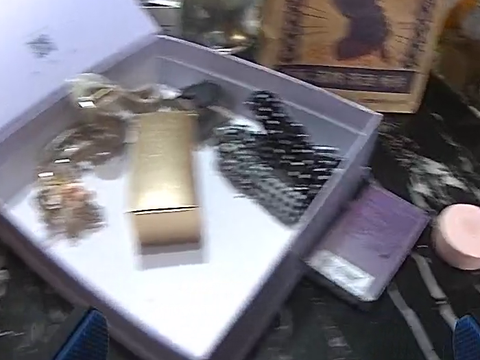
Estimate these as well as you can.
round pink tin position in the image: x=468, y=235
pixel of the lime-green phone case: lime-green phone case not found
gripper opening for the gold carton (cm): 4.3
